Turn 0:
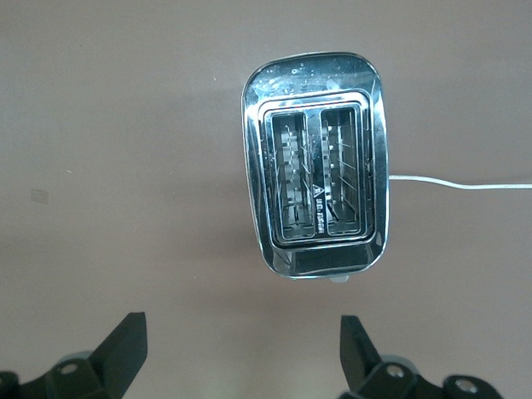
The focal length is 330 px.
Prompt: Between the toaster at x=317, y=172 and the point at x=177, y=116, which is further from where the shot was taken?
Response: The point at x=177, y=116.

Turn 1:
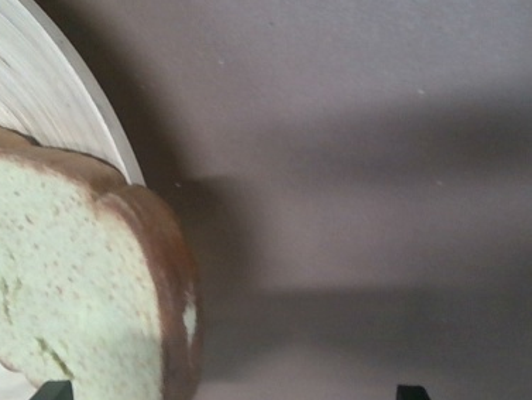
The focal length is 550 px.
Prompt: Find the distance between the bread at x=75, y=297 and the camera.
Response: About 21.0 cm.

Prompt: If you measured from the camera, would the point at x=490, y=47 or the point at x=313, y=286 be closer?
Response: The point at x=490, y=47.

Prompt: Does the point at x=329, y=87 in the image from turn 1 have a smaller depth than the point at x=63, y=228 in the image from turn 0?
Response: Yes.

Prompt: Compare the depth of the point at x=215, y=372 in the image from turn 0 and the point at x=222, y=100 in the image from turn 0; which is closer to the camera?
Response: The point at x=222, y=100 in the image from turn 0.

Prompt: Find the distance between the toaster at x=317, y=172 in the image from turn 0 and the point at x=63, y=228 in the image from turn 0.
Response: About 47.3 cm.

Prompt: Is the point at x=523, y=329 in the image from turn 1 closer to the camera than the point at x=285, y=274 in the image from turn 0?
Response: Yes.

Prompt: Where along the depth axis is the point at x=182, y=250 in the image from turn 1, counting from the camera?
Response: About 18.5 cm.

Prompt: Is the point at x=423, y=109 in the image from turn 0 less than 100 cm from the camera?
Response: Yes.

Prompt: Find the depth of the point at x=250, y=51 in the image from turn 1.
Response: About 22.0 cm.

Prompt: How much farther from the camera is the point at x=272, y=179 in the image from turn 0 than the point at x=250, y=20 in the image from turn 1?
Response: 14.9 cm.

